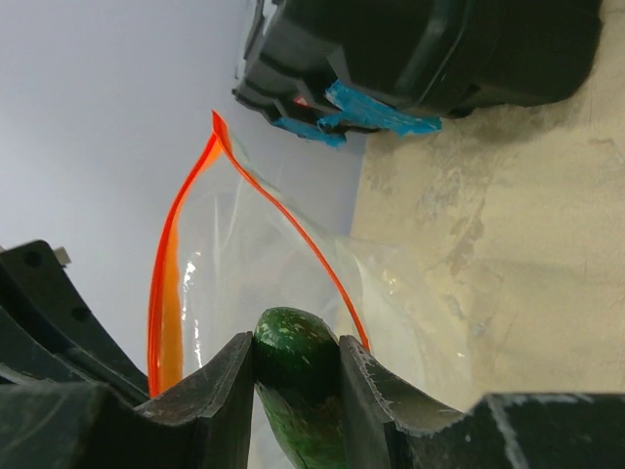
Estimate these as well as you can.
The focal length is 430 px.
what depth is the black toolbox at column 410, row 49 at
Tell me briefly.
Around 9.9 inches.
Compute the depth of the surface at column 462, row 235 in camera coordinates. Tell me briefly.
About 15.2 inches from the camera.
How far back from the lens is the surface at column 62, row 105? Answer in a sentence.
The camera is 22.3 inches from the surface at column 62, row 105.
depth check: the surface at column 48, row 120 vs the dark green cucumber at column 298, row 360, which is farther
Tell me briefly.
The surface at column 48, row 120.
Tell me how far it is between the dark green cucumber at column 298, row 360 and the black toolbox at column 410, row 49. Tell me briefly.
About 8.0 inches.
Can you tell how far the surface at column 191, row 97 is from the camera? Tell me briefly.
Roughly 24.0 inches.
